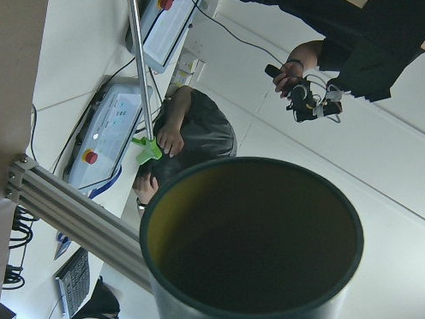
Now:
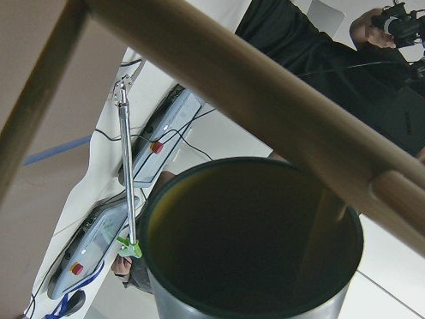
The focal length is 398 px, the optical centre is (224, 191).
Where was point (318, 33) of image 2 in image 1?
out of view
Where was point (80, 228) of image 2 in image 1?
[88, 107]
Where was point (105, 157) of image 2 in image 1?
[108, 6]
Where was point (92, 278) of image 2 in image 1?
[111, 182]
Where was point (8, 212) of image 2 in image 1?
out of view
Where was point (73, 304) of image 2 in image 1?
hidden
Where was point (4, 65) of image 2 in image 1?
out of view
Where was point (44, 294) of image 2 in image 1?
hidden
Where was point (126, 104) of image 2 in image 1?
out of view
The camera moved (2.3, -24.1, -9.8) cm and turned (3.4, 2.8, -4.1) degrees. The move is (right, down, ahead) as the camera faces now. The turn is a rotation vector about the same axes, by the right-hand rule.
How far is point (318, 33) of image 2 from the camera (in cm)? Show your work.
Same point in image 1: out of view, so can't triangulate
Depth by eye ≈ 135.9 cm
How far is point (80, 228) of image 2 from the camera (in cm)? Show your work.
Same point in image 1: (88, 107)
Lens distortion: small
Corrected for the turn = (88, 107) rotated by (-3.4, -2.8, 4.1) degrees = (73, 120)
Parallax in y = 120 - 228 = -108 px
Pixels from centre = 120 - 191 = -71 px
Depth = (focal length × move down - pixels from centre × move ahead) / parallax = (398 × (-24.1) - (-71) × (-9.8)) / (-108) = (-9591.8 - 695.8) / (-108) = -10287.6 / (-108) = 95.3 cm
